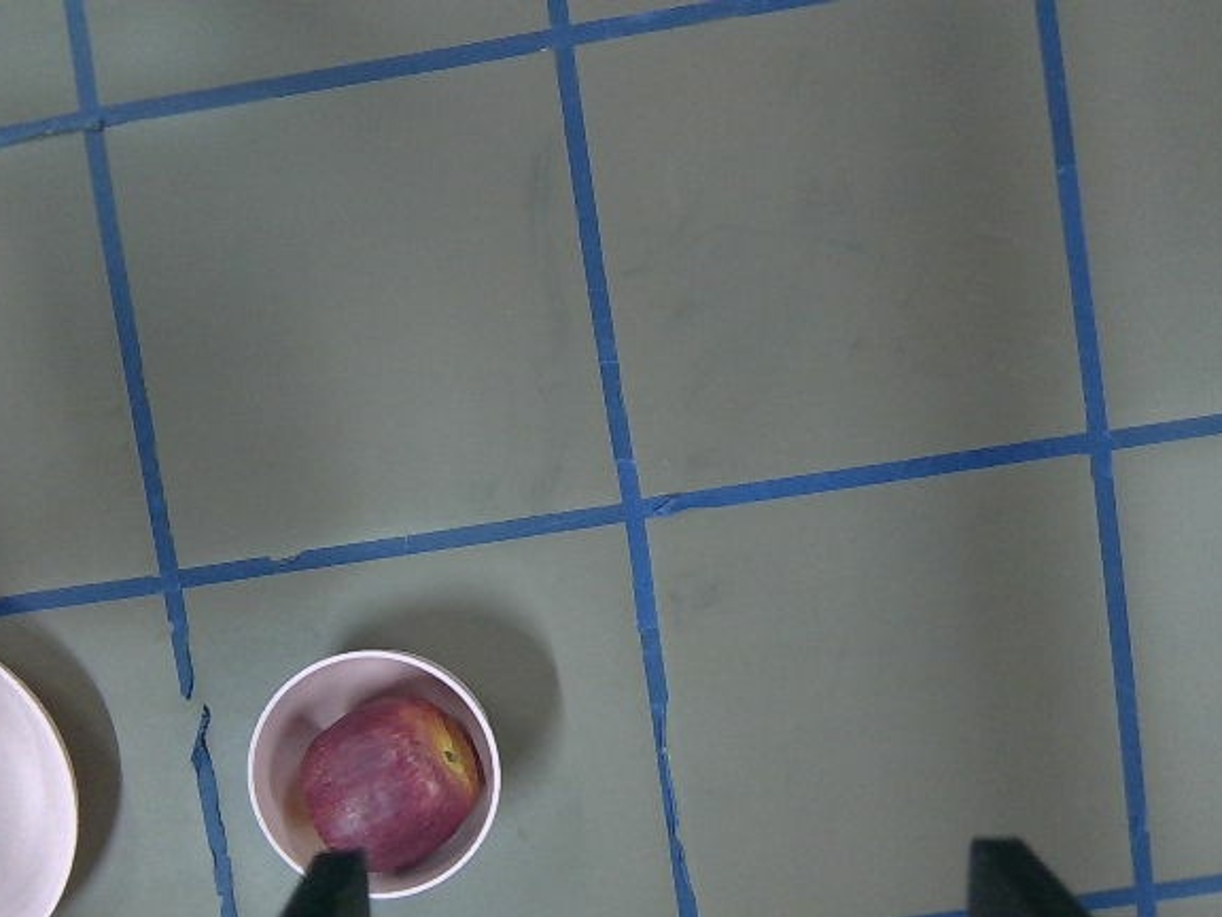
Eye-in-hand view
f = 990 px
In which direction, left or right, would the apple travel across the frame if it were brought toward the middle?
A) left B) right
B)
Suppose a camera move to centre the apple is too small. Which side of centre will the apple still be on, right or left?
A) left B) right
A)
